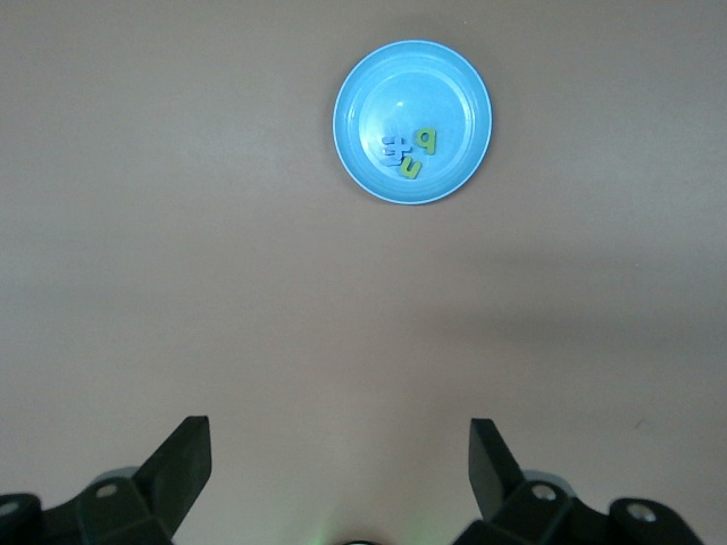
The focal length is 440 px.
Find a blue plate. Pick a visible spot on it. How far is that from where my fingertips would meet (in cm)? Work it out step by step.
Where the fingertips would meet: pixel (339, 443), depth ≈ 16.4 cm
Blue plate: pixel (412, 112), depth ≈ 56.8 cm
Ahead = object depth − fingertip depth = 56.8 − 16.4 = 40.4 cm
Right of the fingertips ≈ 7.0 cm
Down from the fingertips ≈ -27.5 cm
Total distance = √(ahead² + right² + down²) = √(40.4² + 7.0² + (-27.5)²) = 49.4 cm
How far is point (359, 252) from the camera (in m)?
0.612
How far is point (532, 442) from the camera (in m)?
0.646
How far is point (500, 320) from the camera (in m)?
0.615
